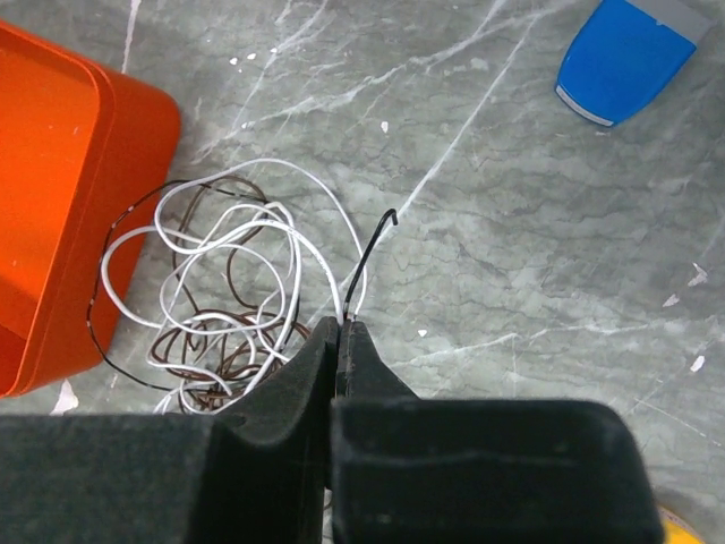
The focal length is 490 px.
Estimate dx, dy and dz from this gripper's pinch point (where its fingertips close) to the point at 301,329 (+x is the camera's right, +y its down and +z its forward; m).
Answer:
(-0.028, 0.014, 0.124)

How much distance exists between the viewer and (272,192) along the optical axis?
271 millimetres

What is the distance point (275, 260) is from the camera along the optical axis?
0.27 meters

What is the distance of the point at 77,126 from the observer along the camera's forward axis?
0.29 metres

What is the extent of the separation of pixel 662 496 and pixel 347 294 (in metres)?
0.18

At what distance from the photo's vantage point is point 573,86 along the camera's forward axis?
0.21 meters

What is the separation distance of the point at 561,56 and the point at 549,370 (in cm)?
15.1

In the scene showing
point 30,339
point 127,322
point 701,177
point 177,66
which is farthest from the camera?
point 127,322

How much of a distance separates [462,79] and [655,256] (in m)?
0.12

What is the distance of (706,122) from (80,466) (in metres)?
0.27

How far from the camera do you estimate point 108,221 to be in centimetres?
25.7

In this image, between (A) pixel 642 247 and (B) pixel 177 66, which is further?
(B) pixel 177 66

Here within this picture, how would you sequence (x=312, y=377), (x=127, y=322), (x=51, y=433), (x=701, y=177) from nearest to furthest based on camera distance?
(x=51, y=433), (x=312, y=377), (x=701, y=177), (x=127, y=322)

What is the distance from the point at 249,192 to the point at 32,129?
0.499 feet

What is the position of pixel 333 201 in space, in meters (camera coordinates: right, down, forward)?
(-0.015, -0.038, 0.262)

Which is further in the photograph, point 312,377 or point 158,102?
point 158,102

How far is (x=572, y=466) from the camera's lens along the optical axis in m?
0.03

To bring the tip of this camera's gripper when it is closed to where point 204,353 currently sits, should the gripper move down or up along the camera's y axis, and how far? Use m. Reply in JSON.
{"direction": "down", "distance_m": 0.030}

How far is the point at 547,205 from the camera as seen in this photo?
23.7 centimetres

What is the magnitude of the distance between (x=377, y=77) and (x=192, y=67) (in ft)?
0.35

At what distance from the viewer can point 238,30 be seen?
26.6 centimetres

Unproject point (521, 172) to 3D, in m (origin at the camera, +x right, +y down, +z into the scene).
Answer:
(0.077, -0.048, 0.238)

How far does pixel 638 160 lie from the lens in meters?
0.23

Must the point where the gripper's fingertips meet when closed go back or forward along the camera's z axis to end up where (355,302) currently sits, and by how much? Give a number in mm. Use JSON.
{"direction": "forward", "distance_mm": 116}

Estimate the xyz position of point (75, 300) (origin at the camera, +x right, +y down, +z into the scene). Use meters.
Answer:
(-0.153, 0.015, 0.261)

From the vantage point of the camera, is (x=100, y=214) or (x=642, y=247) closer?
(x=642, y=247)

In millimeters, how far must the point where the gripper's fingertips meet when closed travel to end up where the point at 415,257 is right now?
113
